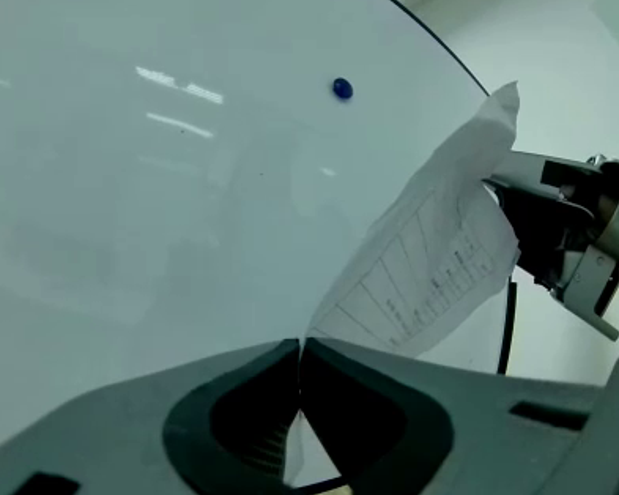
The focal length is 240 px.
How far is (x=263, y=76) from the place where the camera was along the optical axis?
0.701ft

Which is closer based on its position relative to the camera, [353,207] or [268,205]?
[268,205]

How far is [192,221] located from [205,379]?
14.3 cm

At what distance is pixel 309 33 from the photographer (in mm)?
246

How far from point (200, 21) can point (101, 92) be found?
0.447 ft

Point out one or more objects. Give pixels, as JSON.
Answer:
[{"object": "printed sheet", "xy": [433, 257]}]

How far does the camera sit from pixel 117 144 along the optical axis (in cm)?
14.9

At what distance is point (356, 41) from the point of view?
0.289m

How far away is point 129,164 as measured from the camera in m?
0.155

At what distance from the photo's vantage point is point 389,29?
0.339 meters

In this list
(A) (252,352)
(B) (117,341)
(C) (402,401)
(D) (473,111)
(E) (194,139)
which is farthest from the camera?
(D) (473,111)

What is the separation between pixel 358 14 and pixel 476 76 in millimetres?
1362

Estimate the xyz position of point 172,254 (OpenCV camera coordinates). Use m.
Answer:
(-0.109, 0.007, 0.173)

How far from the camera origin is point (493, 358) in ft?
1.594

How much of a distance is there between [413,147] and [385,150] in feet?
0.231

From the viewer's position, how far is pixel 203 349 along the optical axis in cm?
18.3

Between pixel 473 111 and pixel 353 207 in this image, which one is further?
pixel 473 111

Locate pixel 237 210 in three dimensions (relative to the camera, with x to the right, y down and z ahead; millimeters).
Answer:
(-63, -32, 200)
